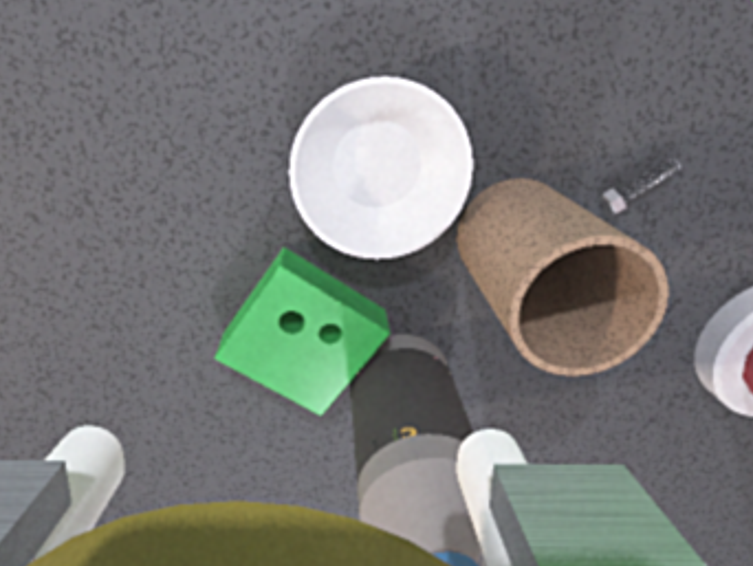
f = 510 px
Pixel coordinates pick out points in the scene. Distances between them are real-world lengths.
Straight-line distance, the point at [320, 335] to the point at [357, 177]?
approx. 9 centimetres
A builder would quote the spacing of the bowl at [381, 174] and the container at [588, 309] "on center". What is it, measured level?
approx. 9 centimetres
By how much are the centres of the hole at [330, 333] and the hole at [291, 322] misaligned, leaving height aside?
approx. 2 centimetres
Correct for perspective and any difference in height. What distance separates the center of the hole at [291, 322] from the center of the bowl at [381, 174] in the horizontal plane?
approx. 9 centimetres
